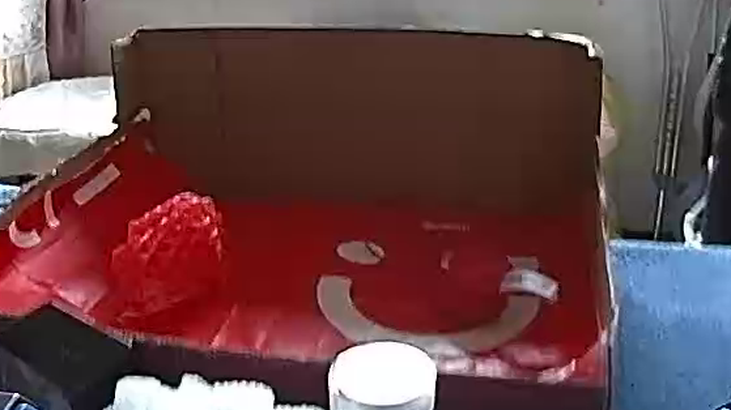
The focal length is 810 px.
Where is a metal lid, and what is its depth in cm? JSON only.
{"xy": [378, 383], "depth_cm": 30.4}
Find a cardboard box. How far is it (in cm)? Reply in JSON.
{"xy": [429, 141], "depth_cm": 60.4}
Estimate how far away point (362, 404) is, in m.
0.293
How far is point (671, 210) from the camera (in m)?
2.027
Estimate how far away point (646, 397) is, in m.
0.400
